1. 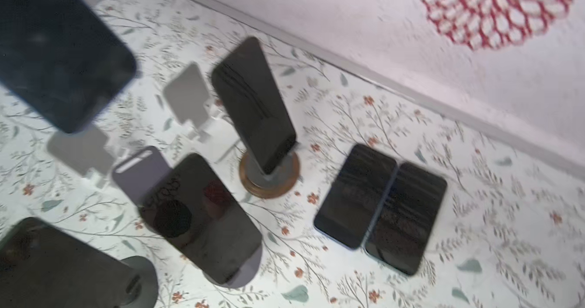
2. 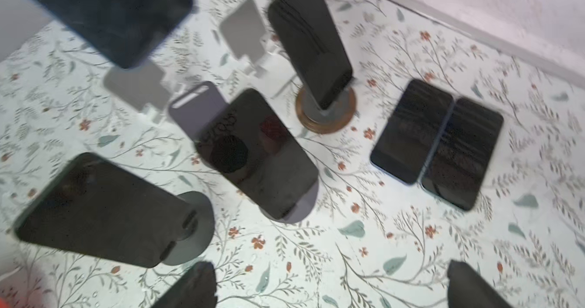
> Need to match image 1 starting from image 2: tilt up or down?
up
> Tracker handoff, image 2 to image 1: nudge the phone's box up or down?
down
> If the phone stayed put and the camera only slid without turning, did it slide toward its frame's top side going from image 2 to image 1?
yes
